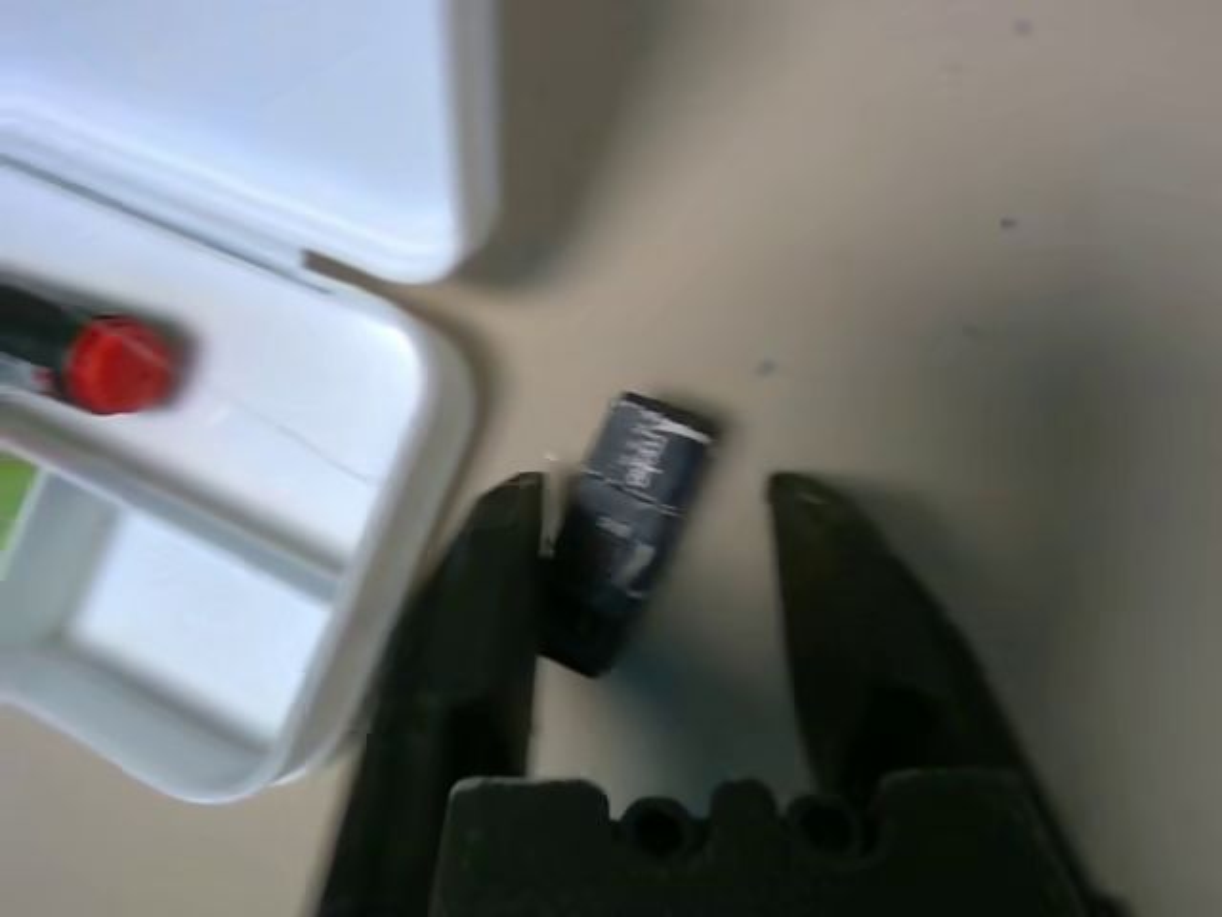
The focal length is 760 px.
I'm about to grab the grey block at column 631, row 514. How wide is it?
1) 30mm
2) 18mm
2
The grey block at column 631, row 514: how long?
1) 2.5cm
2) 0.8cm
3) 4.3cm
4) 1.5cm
3
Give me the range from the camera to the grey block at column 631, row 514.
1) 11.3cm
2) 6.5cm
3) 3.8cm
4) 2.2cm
1
